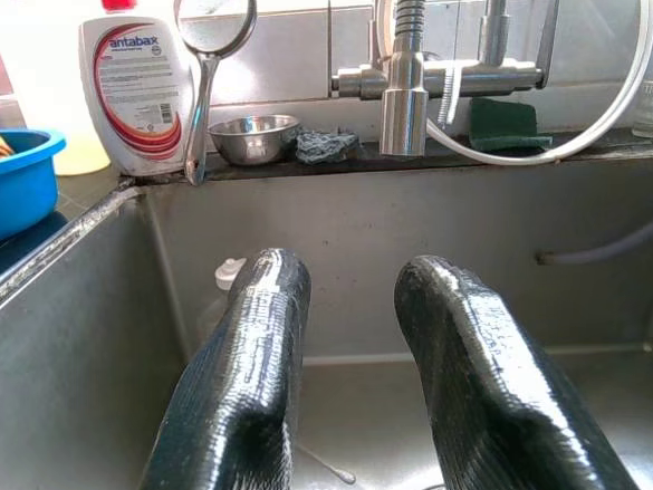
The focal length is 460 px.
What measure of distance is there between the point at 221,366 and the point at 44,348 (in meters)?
0.260

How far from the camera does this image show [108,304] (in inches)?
13.40

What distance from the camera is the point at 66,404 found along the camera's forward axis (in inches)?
11.04

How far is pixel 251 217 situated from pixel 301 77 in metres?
0.141

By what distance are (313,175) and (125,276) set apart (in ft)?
0.601

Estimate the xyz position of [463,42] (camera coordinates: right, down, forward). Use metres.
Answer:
(0.123, -0.182, 0.401)

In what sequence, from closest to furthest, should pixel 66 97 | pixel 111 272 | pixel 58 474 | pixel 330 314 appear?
pixel 58 474 → pixel 111 272 → pixel 66 97 → pixel 330 314

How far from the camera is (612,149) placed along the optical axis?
412mm

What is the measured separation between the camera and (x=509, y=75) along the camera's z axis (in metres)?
0.389

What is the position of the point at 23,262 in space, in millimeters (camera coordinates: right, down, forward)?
(-181, 11, 265)

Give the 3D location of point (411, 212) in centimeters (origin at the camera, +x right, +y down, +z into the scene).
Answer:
(8.1, -3.1, 42.8)

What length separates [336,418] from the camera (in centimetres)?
44.5

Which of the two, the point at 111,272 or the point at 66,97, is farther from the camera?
the point at 66,97

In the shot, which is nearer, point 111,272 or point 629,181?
point 111,272

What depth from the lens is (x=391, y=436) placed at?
0.424 m

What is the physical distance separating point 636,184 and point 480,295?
43.8 centimetres

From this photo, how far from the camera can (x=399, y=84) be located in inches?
8.81

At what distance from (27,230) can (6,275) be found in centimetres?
6.5

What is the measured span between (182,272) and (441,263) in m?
0.403

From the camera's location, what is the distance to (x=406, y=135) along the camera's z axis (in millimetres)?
226

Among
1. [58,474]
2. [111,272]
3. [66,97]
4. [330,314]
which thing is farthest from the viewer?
[330,314]

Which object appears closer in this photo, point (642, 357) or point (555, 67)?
point (555, 67)

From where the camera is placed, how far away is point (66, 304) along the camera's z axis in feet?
0.950
